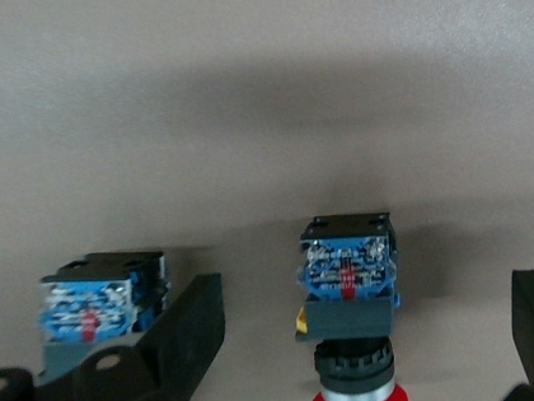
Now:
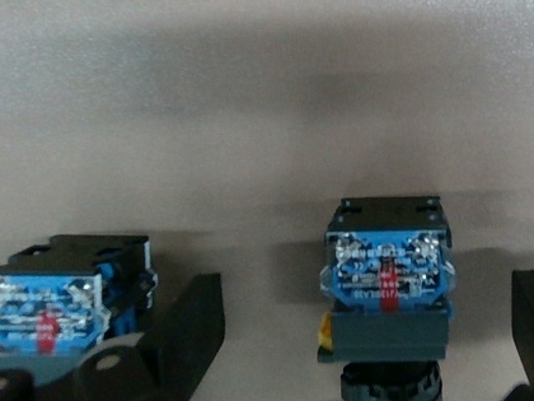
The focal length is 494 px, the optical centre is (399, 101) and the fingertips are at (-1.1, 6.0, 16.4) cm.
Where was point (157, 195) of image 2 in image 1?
[170, 217]
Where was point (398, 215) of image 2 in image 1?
[354, 227]
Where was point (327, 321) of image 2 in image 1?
[303, 309]
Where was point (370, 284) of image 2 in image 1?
[333, 278]
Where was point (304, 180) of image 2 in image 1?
[285, 200]
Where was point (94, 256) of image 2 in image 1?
[123, 267]
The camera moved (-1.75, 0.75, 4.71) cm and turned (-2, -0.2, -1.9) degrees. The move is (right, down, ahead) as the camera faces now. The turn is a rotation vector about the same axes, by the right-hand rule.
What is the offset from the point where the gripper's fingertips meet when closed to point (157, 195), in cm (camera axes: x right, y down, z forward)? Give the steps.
Match in image 1: (170, 217)
Lens distortion: small, but there's too little parallax to triangulate reliably
Depth by eye ≈ 16.2 cm
Right of the camera = (x - centre x) · depth / focal length = (157 - 399) · 16.2 / 494 = -7.9 cm
Down from the camera = (y - centre y) · depth / focal length = (195 - 101) · 16.2 / 494 = 3.1 cm
From the fingertips = (right, down, depth) - fingertips = (-7.9, 3.1, 16.2) - (-1.1, 6.0, 16.4) = (-6.8, -2.9, -0.2) cm
Between the fingers? no
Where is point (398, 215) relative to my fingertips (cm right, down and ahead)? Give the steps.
Match in image 1: (354, 227)
Lens distortion: small
Corrected for the turn = (354, 227) rotated by (2, 0.2, 1.9) degrees = (352, 207)
Disparity in x = 352 - 398 = -46 px
Pixels from centre = 352 - 399 = -47 px
Depth = (focal length · move right - pixels from centre · move ahead) / disparity = (494 · (-1.75) - (-47) · 4.71) / (-46) = (-864.5 - (-221.37)) / (-46) = -643.13 / (-46) = 14.0 cm
Right of the camera = (x - centre x) · depth / focal length = (398 - 399) · 14.0 / 494 = 0.0 cm
Down from the camera = (y - centre y) · depth / focal length = (215 - 101) · 14.0 / 494 = 3.2 cm
From the fingertips = (right, down, depth) - fingertips = (0.0, 3.2, 14.0) - (-1.1, 6.0, 16.4) = (1.1, -2.8, -2.4) cm
Between the fingers? no
